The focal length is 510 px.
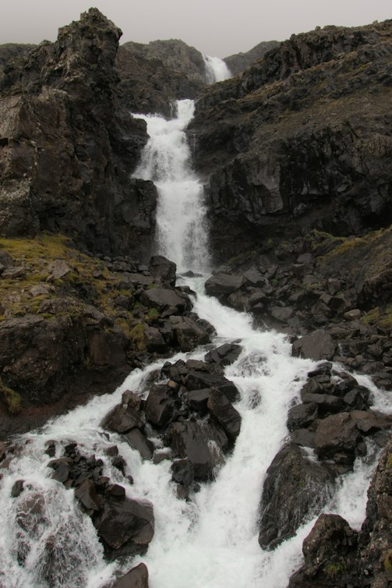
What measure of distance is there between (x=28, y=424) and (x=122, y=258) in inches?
913

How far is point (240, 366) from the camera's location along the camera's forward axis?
95.7ft

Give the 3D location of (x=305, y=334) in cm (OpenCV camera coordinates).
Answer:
(706, 253, 3332)

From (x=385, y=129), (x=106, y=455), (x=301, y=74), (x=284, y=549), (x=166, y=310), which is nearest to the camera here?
(x=284, y=549)

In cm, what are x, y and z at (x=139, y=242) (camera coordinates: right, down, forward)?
(-573, -536, 5140)

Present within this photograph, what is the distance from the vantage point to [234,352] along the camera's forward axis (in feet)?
99.8

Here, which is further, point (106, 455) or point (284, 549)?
point (106, 455)

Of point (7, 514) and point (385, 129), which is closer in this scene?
point (7, 514)

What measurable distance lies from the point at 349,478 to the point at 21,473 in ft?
42.1

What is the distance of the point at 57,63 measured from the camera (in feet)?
167

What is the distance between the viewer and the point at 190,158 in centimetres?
6131

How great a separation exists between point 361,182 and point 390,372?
2400 cm

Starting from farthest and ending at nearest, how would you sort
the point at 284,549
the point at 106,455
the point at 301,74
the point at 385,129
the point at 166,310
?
the point at 301,74, the point at 385,129, the point at 166,310, the point at 106,455, the point at 284,549

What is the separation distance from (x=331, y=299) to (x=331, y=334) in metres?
5.54

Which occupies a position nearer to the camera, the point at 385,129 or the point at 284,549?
the point at 284,549

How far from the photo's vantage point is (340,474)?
67.2 feet

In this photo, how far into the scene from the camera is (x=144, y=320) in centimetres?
3272

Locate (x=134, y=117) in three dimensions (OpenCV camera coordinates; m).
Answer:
(-8.01, -23.06, 64.38)

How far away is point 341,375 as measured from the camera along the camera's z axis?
2724 cm

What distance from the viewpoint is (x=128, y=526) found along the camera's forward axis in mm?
19693

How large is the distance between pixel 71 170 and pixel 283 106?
27.7 meters

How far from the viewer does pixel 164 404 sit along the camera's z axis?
2493cm

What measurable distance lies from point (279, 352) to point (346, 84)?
3801 cm
